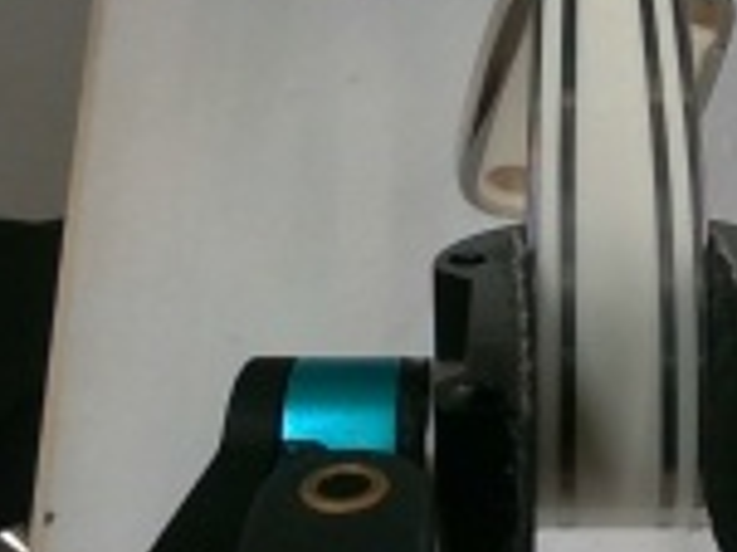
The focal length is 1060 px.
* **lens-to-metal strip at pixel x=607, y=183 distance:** 9.2cm
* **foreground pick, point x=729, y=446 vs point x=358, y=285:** point x=729, y=446
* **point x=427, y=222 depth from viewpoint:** 28.2cm
